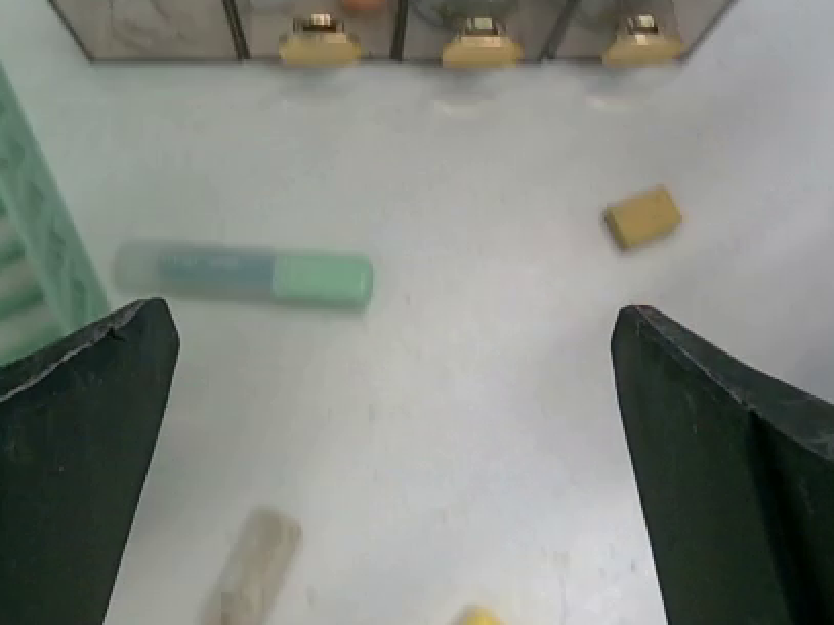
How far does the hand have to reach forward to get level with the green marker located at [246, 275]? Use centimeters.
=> About 13.7 cm.
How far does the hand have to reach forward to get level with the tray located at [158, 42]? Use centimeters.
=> About 23.8 cm.
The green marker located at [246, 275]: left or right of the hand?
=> Left.
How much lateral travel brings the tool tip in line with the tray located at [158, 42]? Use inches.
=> Left 4.9 in.
